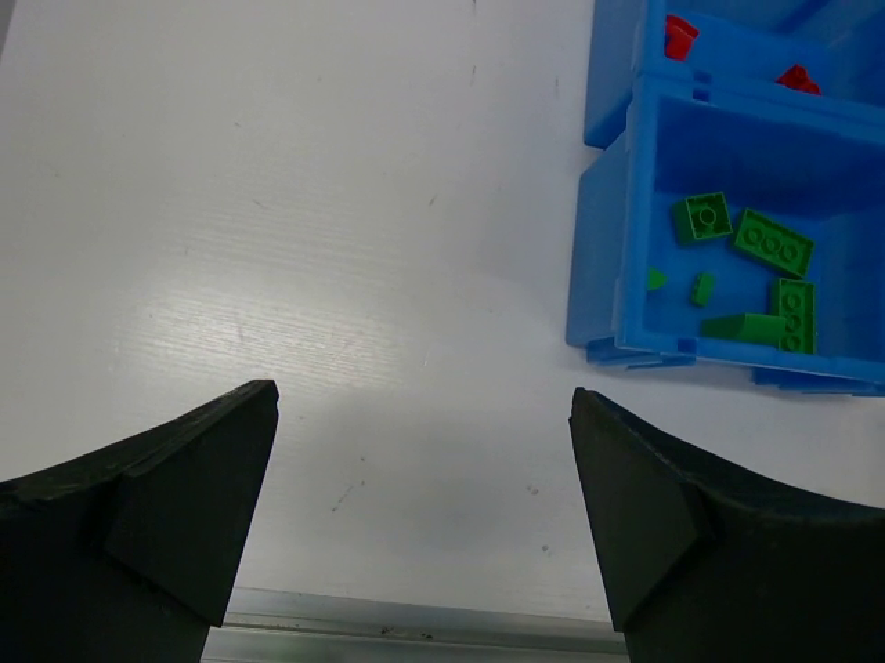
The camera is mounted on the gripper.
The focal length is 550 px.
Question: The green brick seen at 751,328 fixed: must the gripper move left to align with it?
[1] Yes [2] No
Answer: [2]

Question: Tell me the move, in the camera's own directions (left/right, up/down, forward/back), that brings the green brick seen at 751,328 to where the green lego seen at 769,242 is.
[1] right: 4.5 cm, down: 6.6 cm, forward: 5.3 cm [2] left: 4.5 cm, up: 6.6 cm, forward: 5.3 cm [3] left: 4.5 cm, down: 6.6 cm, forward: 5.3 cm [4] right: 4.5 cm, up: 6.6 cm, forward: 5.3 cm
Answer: [4]

